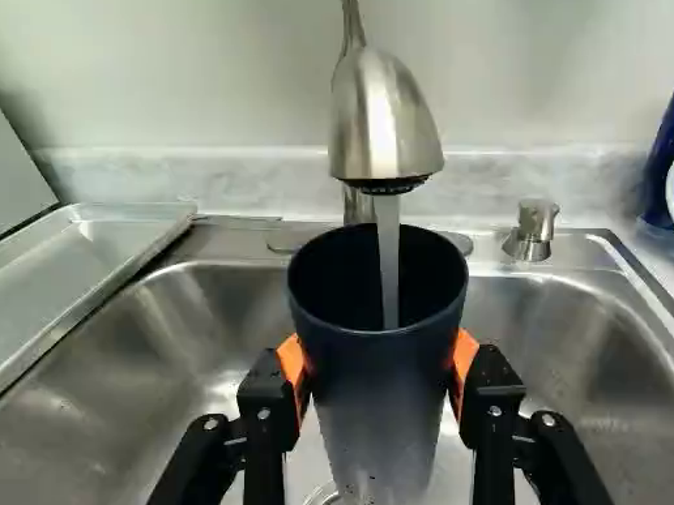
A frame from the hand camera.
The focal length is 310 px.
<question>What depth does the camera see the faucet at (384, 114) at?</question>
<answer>13.6 centimeters.</answer>
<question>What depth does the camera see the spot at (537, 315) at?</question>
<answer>33.1 centimeters.</answer>
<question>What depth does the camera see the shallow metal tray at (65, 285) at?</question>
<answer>41.0 centimeters.</answer>
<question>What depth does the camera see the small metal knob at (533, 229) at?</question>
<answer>33.1 centimeters.</answer>
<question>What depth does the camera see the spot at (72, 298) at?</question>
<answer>38.4 centimeters.</answer>
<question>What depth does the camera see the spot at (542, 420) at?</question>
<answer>10.6 centimeters.</answer>
